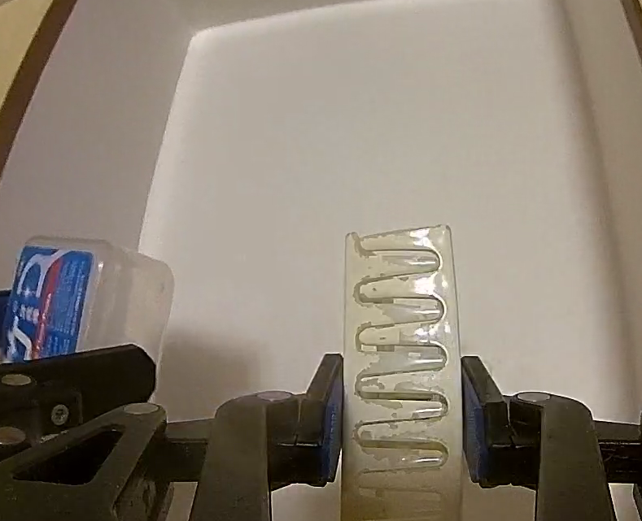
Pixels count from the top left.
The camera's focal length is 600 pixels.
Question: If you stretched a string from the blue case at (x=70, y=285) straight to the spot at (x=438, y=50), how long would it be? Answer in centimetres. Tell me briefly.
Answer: My estimate is 24.3 centimetres.

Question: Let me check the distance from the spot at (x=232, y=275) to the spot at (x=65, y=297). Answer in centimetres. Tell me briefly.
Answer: ~14.2 centimetres

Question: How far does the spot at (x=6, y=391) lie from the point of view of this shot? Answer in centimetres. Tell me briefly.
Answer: Somewhere near 11.3 centimetres.

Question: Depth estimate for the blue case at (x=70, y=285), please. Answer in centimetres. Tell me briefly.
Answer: Roughly 16.2 centimetres.

